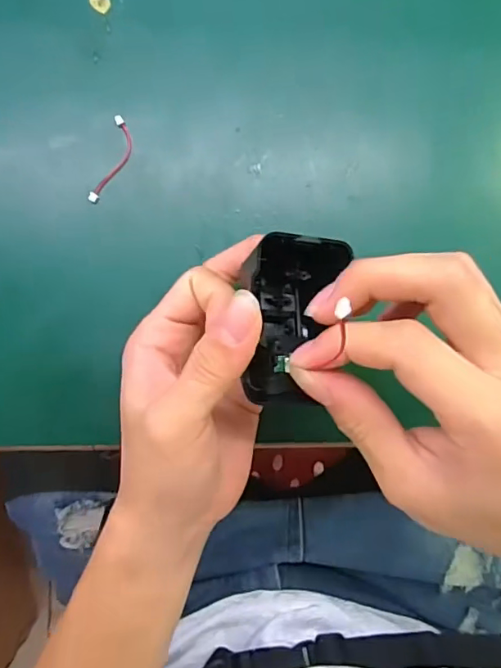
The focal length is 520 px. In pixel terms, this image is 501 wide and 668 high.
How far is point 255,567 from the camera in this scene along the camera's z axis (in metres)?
0.388

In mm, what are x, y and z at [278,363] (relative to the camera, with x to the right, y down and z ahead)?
(11, 11, 209)

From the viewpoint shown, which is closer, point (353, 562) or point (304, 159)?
point (304, 159)

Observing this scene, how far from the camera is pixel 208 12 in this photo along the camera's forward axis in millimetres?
302

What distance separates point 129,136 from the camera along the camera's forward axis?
0.980ft

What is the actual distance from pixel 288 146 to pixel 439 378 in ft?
0.601

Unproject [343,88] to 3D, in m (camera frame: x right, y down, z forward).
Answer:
(0.056, -0.148, 0.310)

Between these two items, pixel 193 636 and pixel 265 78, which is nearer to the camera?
pixel 265 78

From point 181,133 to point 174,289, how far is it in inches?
4.70

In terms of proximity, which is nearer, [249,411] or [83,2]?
[249,411]

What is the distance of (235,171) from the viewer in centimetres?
30.1

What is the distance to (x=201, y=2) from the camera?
0.992 ft

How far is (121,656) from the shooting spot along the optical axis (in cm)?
26.4

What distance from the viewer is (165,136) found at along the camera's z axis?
30.0 centimetres

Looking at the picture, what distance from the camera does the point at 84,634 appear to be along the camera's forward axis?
0.260 meters

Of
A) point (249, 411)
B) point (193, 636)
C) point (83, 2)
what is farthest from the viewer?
point (193, 636)

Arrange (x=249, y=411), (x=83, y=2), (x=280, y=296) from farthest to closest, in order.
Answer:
(x=83, y=2)
(x=249, y=411)
(x=280, y=296)

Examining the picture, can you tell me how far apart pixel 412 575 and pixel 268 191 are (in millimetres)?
289

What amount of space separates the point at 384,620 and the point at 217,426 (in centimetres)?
24.1

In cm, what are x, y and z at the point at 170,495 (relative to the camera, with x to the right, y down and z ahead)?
(-3.2, 6.4, 21.2)

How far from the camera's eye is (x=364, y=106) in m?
0.310

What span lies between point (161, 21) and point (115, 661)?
0.351 metres

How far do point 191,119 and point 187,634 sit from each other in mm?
348
